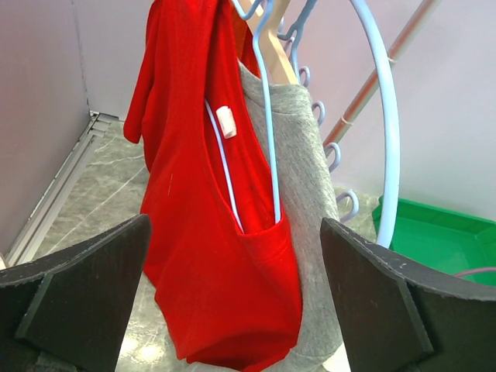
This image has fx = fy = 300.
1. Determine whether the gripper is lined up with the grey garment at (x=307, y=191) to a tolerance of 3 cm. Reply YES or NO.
NO
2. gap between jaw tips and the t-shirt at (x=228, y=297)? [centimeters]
The gap from the gripper tips to the t-shirt at (x=228, y=297) is around 15.5 cm.
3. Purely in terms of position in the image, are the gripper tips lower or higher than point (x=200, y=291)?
In the image, the gripper tips appear higher than point (x=200, y=291).
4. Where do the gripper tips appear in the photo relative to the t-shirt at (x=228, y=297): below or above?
In the photo, the gripper tips are above the t-shirt at (x=228, y=297).
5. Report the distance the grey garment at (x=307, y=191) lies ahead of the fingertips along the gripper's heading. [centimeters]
The approach-axis offset between the TCP and the grey garment at (x=307, y=191) is 4.1 cm.
